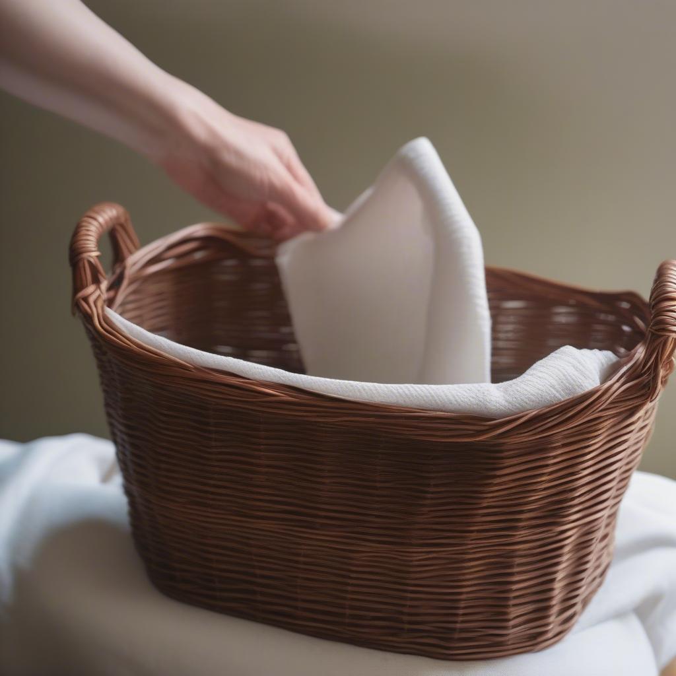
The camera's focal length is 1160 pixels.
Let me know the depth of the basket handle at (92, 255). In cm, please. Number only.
83.1

